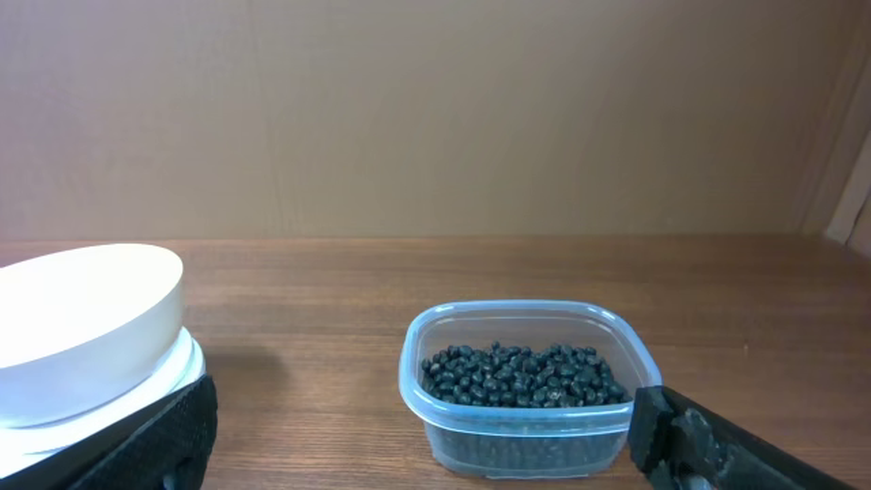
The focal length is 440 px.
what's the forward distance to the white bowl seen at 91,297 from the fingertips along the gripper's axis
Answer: Still 25.3 centimeters.
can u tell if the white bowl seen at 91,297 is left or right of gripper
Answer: My answer: left.
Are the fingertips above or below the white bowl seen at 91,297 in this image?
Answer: In the image, the fingertips are below the white bowl seen at 91,297.
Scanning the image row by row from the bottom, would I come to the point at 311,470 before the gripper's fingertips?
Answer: Yes.
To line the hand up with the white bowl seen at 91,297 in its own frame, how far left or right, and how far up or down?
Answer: You'd move 29.7 centimeters to the left and 12.9 centimeters down.
